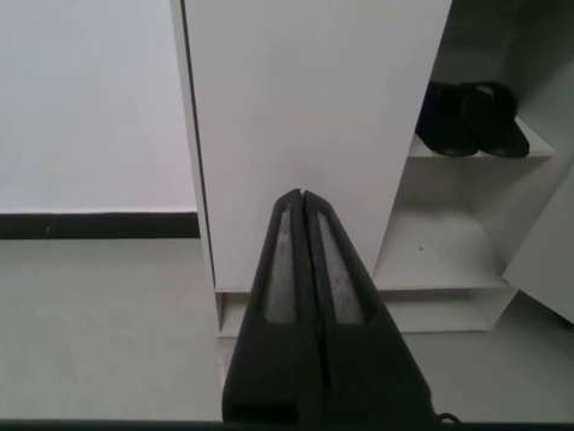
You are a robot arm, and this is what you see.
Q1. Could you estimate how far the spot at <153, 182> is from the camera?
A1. ~771 millimeters.

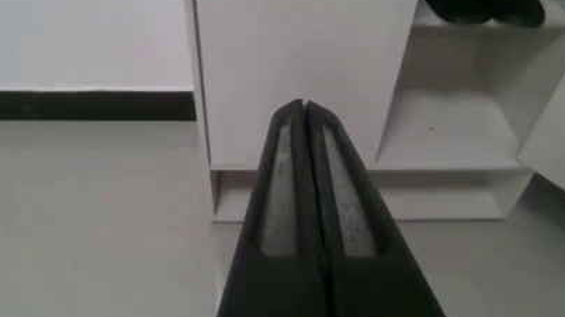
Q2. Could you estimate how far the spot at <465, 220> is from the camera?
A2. ~813 millimeters.

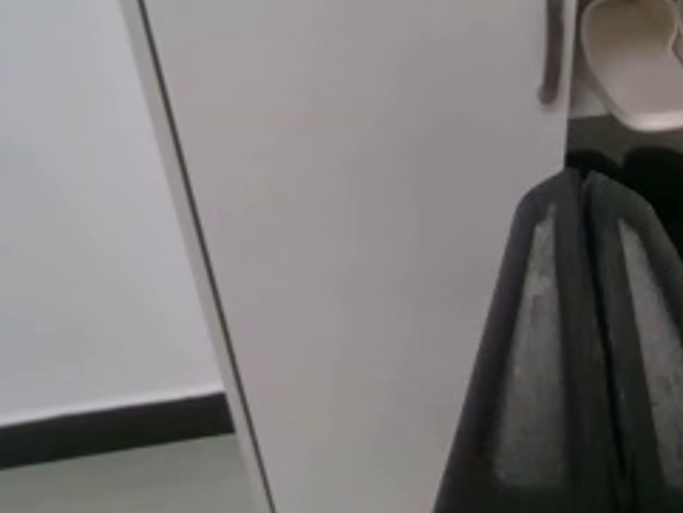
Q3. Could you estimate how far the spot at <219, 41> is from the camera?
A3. ~512 millimeters.

